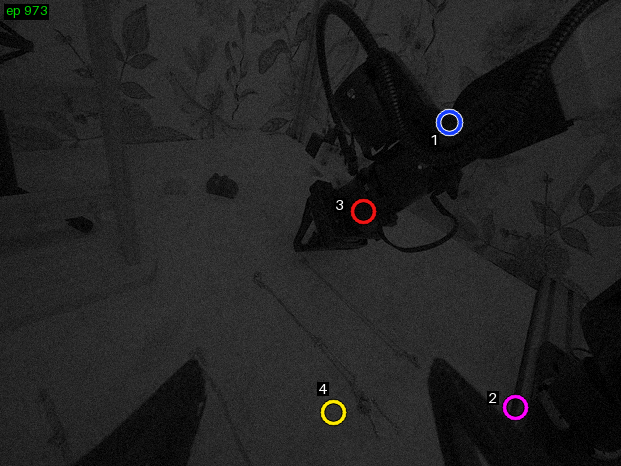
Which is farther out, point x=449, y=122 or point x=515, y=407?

Point x=515, y=407

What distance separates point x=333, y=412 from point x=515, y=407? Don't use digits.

Twenty-one centimetres

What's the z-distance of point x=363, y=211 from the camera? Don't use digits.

Twenty-six centimetres

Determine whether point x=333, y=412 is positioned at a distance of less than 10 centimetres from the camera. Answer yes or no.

No

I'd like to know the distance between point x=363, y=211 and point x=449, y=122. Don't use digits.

Eleven centimetres

